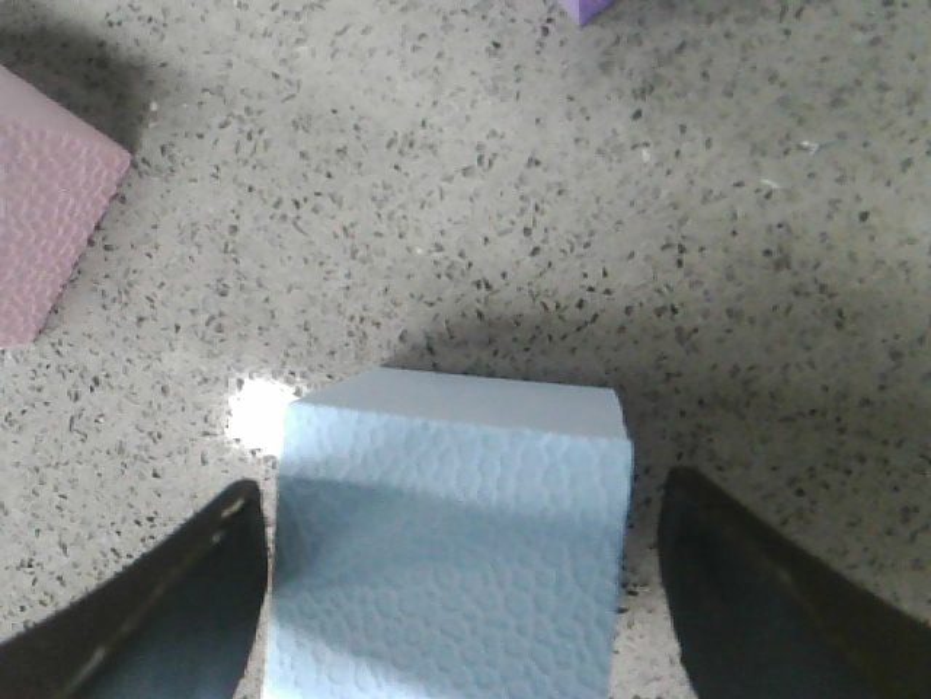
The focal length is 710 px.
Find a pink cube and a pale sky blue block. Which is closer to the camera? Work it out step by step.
Pink cube: pixel (63, 168), depth ≈ 16.7 cm
Pale sky blue block: pixel (447, 554), depth ≈ 11.5 cm
Compare the depths: 11.5 < 16.7
Closer to the camera: pale sky blue block
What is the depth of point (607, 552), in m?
0.112
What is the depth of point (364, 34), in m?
0.177
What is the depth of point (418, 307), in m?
0.178
